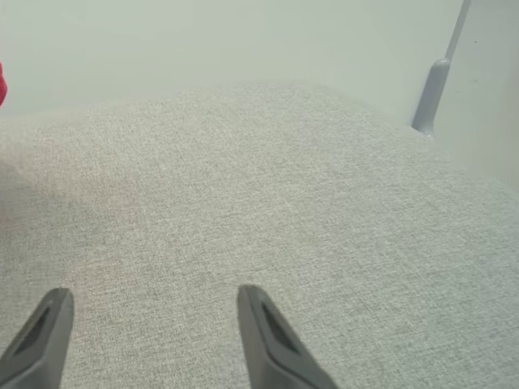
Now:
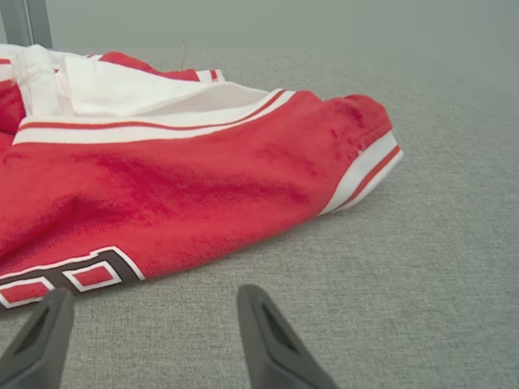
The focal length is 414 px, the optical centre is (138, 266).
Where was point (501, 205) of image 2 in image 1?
[331, 202]
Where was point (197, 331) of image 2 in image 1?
[82, 360]
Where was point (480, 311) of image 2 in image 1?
[310, 295]
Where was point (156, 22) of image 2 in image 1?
[56, 80]
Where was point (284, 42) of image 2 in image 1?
[175, 79]
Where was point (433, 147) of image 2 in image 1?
[277, 163]
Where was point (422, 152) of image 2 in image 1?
[268, 170]
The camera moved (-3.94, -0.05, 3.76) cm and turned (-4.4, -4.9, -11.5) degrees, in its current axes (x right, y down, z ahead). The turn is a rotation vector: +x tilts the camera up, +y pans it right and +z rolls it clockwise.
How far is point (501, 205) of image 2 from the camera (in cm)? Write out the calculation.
Same point in image 1: (331, 202)
Lens distortion: too large to triangulate
Depth by eye ≈ 21.5 cm
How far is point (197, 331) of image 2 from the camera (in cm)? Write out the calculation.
Same point in image 1: (82, 360)
Lens distortion: small
Without the rotation = (82, 360) rotated by (4.4, 4.9, 11.5) degrees = (104, 317)
Parallax in x = 104 - 197 = -93 px
Pixels from centre = 104 - 138 = -34 px
Depth = (focal length · move right - pixels from centre · move ahead) / parallax = (414 · (-3.94) - (-34) · 3.76) / (-93) = (-1631.16 - (-127.84)) / (-93) = -1503.32 / (-93) = 16.2 cm
